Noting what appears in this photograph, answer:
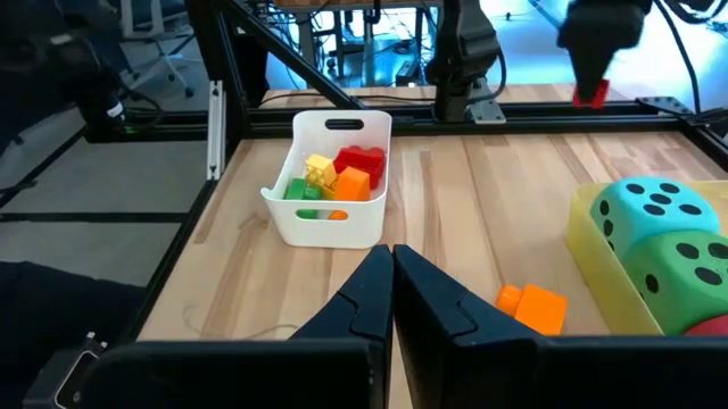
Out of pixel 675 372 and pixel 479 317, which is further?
pixel 479 317

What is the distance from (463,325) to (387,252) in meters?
0.039

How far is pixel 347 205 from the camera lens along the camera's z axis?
385mm

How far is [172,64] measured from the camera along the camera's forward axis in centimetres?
295.0

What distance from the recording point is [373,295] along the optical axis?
0.241 feet

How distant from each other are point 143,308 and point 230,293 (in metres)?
0.088

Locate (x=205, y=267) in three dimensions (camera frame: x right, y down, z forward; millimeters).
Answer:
(-181, 76, 428)

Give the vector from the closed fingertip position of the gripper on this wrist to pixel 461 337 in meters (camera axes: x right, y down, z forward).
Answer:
(0.006, 0.004, -0.049)

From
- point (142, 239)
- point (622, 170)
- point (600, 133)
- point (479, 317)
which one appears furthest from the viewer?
point (142, 239)

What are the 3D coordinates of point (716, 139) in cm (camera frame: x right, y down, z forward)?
(52.4, -9.2, 54.2)

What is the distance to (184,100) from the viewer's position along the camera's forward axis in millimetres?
2576

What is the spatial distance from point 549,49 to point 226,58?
317.2cm

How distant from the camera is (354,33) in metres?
2.879

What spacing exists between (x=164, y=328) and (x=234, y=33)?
43.3 centimetres

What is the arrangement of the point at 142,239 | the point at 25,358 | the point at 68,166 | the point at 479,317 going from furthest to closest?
the point at 68,166 > the point at 142,239 > the point at 25,358 > the point at 479,317

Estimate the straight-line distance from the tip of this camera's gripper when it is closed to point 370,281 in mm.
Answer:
30

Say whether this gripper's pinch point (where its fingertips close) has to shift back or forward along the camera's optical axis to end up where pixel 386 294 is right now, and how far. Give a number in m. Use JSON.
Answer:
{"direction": "back", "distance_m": 0.035}

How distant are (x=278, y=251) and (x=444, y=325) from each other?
0.397 meters

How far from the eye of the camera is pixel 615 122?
59.1 centimetres

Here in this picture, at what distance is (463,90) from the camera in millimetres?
570

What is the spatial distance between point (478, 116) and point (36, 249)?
1.923m

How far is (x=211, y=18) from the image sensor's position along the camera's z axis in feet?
1.650

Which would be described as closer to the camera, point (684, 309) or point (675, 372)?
point (675, 372)

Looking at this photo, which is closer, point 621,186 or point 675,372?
point 675,372

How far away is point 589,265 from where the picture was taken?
0.378 meters

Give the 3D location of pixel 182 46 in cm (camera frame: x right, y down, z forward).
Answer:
(-157.6, -137.2, 323.5)

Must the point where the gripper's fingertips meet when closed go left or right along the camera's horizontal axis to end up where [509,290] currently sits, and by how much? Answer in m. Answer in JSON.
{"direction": "right", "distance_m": 0.132}
